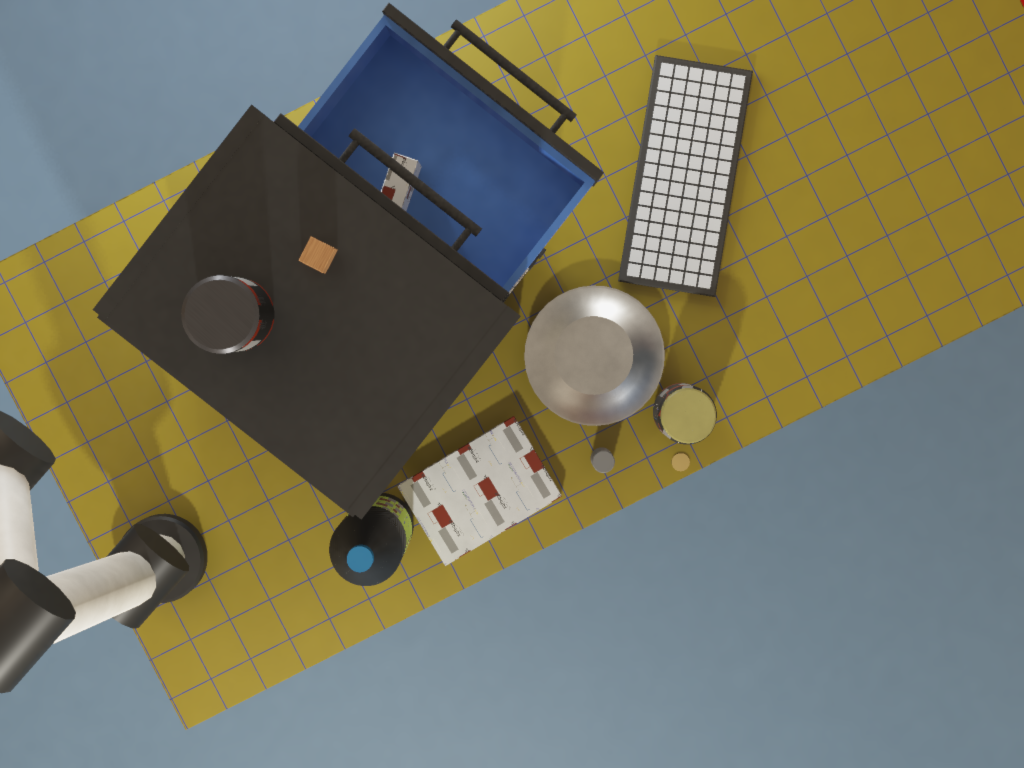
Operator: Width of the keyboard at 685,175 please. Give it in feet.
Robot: Approx. 0.4 feet.
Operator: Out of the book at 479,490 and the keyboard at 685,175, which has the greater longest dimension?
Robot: The keyboard.
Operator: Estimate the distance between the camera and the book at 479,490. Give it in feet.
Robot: Approx. 7.3 feet.
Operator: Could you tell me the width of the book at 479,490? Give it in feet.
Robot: Approx. 0.4 feet.
